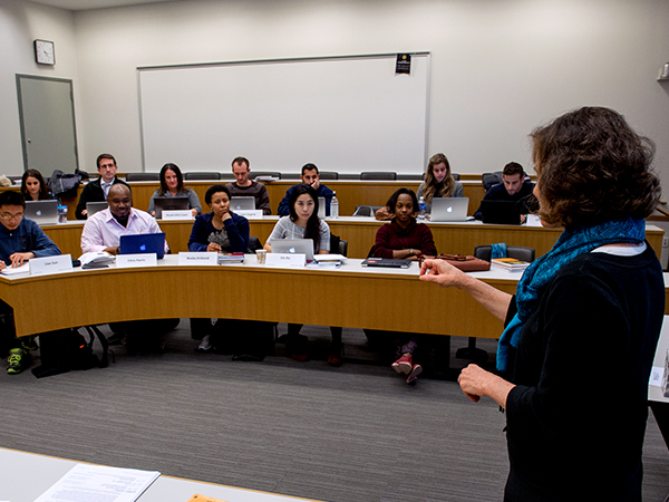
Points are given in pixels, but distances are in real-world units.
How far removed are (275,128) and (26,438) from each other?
6190mm

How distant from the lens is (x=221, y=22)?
25.7ft

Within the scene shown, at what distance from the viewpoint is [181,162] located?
27.6 ft

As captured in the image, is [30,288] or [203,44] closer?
[30,288]

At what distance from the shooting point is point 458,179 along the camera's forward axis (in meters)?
6.74

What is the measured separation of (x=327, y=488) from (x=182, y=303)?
5.49ft

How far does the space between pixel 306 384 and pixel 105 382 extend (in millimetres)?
1286

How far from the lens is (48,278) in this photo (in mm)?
2969

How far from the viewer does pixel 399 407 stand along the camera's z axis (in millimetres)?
2793

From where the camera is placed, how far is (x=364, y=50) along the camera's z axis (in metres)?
7.32

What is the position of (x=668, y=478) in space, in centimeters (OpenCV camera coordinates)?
(147, 100, 221)

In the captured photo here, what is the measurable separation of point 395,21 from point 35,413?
6.63m

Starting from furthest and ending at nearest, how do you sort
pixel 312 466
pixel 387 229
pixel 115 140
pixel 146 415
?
pixel 115 140, pixel 387 229, pixel 146 415, pixel 312 466

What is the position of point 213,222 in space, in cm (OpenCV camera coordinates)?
(-96, -23, 389)

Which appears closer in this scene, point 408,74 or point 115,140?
point 408,74

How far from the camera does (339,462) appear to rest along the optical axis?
227cm

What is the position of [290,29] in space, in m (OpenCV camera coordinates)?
(-0.68, -3.40, 7.58)

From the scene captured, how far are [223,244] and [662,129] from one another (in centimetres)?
611

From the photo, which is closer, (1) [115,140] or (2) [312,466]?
(2) [312,466]

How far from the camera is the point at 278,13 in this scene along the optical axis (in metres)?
7.59

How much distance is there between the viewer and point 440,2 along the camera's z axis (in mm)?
6981

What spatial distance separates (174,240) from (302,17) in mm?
4391

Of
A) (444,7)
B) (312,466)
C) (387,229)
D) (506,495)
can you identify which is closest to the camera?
(506,495)
